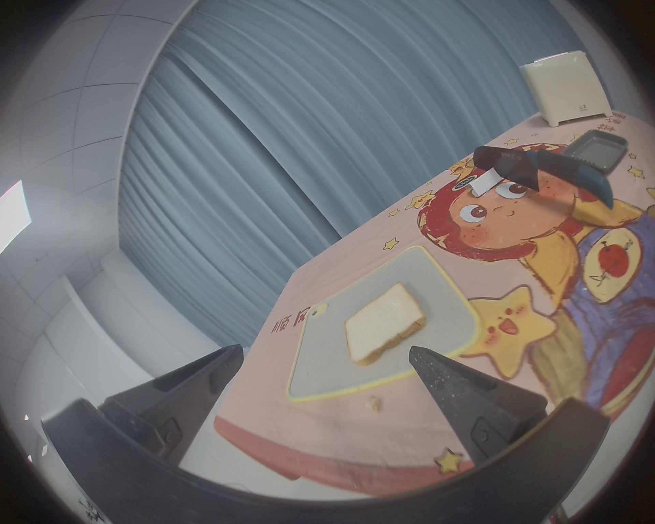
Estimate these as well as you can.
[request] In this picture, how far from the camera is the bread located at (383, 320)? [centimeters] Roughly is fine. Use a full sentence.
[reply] Measured from the camera, the bread located at (383, 320) is 19 cm away.
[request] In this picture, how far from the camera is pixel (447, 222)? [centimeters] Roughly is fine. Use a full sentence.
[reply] Measured from the camera, pixel (447, 222) is 26 cm away.
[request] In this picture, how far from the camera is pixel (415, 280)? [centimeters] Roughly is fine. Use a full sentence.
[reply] Measured from the camera, pixel (415, 280) is 22 cm away.
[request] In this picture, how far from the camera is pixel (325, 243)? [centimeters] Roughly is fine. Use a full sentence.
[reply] Measured from the camera, pixel (325, 243) is 116 cm away.
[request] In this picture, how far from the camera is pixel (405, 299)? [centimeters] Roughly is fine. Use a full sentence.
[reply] Measured from the camera, pixel (405, 299) is 20 cm away.
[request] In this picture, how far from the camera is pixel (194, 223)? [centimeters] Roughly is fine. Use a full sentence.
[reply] Measured from the camera, pixel (194, 223) is 133 cm away.
